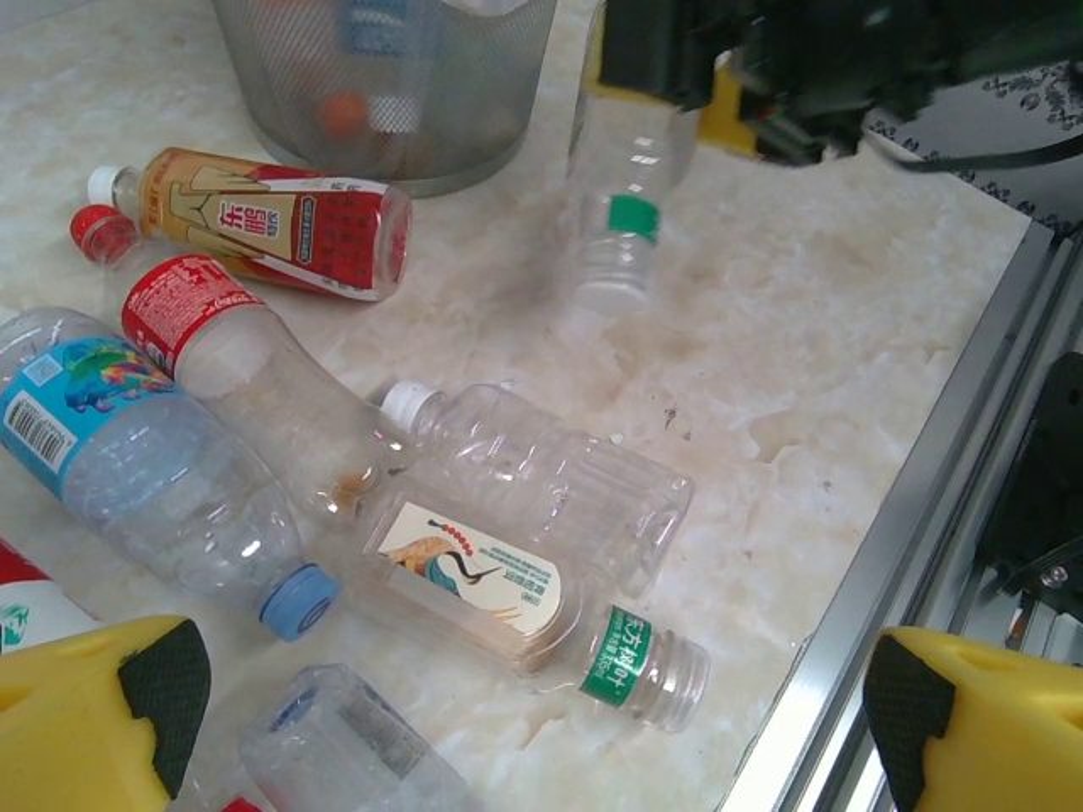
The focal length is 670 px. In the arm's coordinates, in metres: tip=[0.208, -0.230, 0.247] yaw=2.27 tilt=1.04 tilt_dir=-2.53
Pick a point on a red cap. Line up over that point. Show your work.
Red cap: pixel (104, 232)
Going straight down, the gripper lands at: (451, 782)
Error right in the image: about -0.214 m
Error up in the image: about 0.261 m
Image right, in the arm's axes = (cos(yaw), sin(yaw)) = (cos(2.27), sin(2.27)) = (-0.644, 0.765)
Image up, in the arm's axes = (-sin(yaw), cos(yaw)) = (-0.765, -0.644)
Move = error right * image right + error up * image up = -0.214 * (-0.644, 0.765) + 0.261 * (-0.765, -0.644) = (-0.062, -0.332) m
Target = tip + move = (0.208, -0.230) + (-0.062, -0.332) = (0.146, -0.562) m
Length of the move = sqrt((-0.062)^2 + (-0.332)^2) = 0.338 m
Already lined up (within 0.02 m)? 0.338 >= 0.02, so no
